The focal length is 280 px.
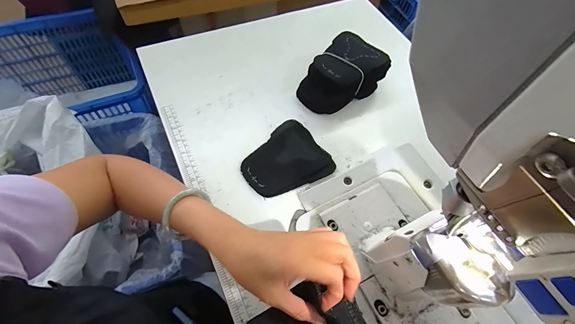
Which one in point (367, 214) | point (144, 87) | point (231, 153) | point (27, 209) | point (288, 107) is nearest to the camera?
point (27, 209)

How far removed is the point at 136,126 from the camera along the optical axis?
0.696 metres

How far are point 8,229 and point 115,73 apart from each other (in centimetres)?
101.0

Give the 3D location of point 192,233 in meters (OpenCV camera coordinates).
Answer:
(-0.099, 0.075, 0.298)

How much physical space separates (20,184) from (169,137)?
212 millimetres

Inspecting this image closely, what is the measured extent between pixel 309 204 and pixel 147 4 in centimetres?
56.0

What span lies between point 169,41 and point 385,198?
1.643 feet

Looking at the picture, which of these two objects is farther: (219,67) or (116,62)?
(116,62)

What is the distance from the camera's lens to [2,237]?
21.0 centimetres

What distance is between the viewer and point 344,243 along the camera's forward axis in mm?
272

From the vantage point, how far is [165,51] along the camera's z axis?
22.86 inches

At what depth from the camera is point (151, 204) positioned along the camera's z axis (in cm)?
36.1

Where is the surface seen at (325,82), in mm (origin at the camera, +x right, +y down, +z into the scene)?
(61, -131, 466)

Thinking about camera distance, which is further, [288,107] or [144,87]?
[144,87]

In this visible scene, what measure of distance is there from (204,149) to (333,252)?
0.278 m

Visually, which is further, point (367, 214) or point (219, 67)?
point (219, 67)

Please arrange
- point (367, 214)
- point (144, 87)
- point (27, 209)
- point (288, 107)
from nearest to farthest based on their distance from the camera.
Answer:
point (27, 209)
point (367, 214)
point (288, 107)
point (144, 87)

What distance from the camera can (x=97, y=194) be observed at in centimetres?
34.5

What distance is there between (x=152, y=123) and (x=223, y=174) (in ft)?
1.144

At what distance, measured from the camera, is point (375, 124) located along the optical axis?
1.649 feet

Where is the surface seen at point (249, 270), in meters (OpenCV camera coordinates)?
(-0.035, 0.102, 0.266)

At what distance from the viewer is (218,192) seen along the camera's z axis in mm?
419

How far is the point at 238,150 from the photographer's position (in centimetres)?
44.9
